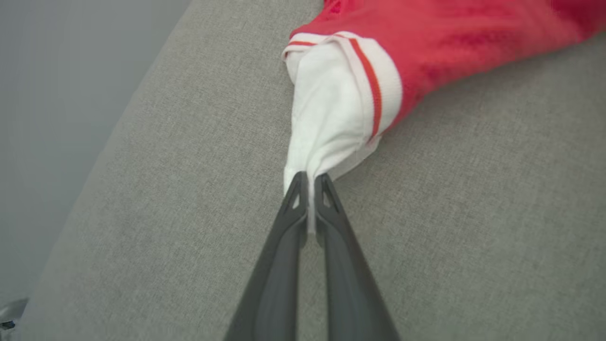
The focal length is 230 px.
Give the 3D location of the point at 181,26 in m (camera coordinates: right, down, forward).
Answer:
(-0.129, -0.147, 0.243)

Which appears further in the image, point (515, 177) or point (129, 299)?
point (129, 299)

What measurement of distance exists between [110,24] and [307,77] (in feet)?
1.33

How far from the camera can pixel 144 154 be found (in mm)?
209

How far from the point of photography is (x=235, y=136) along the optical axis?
0.19m

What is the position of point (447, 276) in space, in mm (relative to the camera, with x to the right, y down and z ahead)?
(88, 69, 138)

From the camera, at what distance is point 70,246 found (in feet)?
0.69

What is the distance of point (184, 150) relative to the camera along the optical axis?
19.7 cm

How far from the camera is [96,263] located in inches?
7.73

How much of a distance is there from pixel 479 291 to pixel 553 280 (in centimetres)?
4.5

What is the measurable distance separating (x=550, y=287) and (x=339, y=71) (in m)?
0.18

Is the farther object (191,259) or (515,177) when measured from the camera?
(191,259)

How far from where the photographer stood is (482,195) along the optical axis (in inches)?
5.59

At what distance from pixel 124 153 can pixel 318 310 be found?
0.22 meters

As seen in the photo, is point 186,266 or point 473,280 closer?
point 473,280

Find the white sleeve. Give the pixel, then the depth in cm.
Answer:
[326,109], 11.6 cm

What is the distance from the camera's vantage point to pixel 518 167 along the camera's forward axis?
14.1 cm

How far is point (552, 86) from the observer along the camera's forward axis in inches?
5.77
